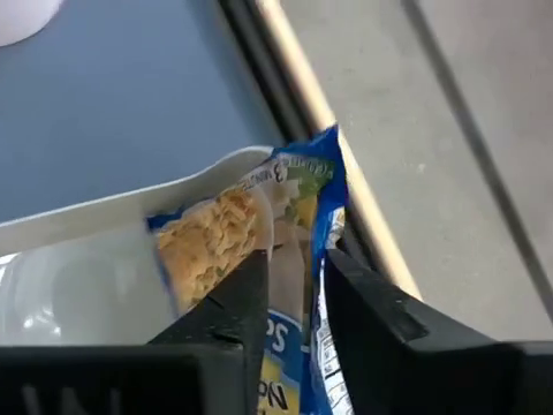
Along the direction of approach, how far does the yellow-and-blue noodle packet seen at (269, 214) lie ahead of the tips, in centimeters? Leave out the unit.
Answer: 1.9
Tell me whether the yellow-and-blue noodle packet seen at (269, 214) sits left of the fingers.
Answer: Yes.
